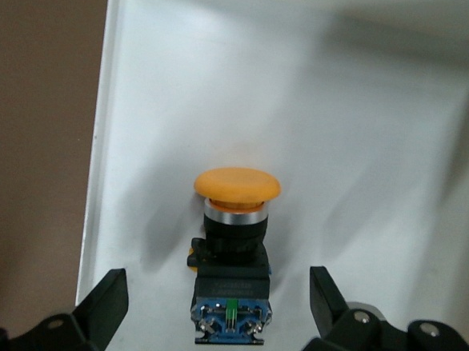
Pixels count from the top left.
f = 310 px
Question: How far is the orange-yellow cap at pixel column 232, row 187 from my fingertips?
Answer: I estimate 5.3 cm.

